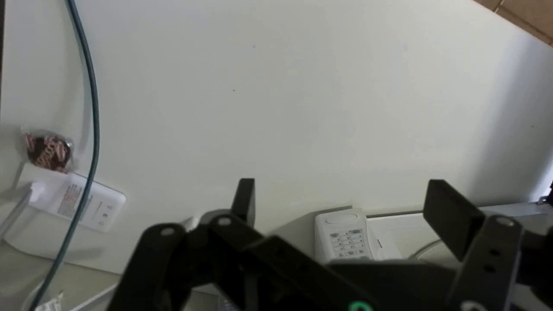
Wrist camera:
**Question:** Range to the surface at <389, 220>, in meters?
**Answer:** 0.686

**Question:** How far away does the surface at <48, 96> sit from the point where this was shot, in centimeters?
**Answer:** 53.8

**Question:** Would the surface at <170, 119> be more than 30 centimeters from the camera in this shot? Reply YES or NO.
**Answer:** YES

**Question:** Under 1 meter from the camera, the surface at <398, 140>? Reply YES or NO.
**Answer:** YES

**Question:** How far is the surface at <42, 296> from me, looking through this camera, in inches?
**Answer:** 24.9

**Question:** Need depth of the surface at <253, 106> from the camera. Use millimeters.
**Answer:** 568

